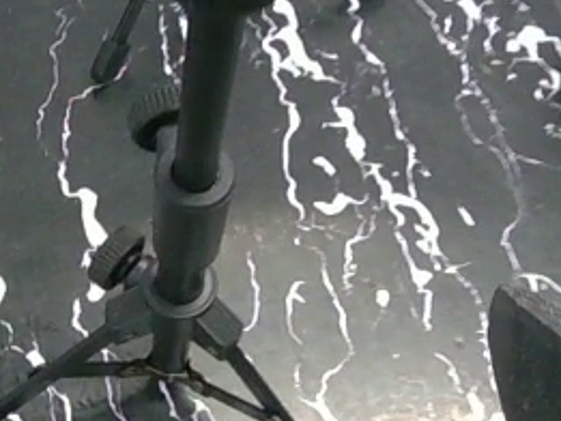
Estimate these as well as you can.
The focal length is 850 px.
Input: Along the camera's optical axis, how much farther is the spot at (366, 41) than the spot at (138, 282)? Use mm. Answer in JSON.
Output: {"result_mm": 171}
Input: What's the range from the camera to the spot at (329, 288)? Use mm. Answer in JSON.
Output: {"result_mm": 366}
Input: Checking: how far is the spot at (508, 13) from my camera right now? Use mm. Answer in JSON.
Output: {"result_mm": 452}
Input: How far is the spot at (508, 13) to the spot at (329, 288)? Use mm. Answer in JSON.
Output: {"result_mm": 192}
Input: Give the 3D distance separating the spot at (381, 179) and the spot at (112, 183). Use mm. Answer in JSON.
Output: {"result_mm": 123}
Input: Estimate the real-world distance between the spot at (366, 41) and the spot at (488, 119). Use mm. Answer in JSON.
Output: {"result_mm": 73}
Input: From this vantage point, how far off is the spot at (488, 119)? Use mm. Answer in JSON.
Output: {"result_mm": 419}
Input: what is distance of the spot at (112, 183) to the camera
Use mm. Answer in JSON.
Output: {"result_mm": 372}
